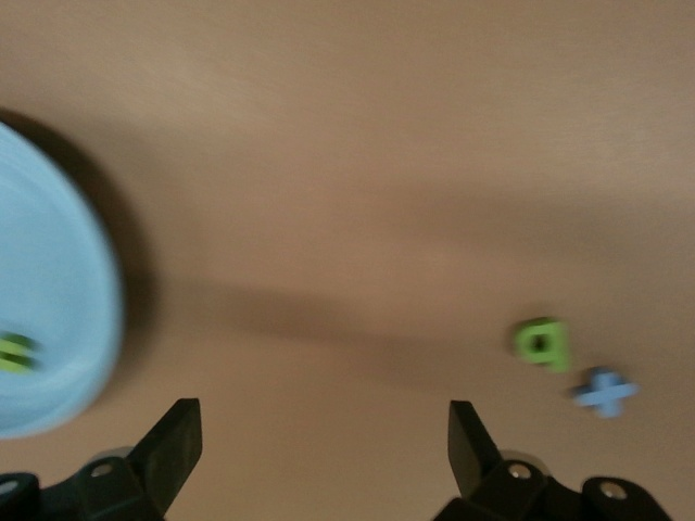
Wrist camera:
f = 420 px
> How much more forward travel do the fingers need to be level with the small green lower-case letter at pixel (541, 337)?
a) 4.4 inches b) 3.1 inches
b)
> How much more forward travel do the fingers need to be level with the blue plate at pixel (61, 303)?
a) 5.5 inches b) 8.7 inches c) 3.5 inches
c)
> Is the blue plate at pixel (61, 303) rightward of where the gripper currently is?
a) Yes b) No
b)
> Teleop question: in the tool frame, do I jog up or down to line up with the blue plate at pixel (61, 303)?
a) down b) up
b)
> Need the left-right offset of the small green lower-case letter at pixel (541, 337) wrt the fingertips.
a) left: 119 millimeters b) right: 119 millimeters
b)
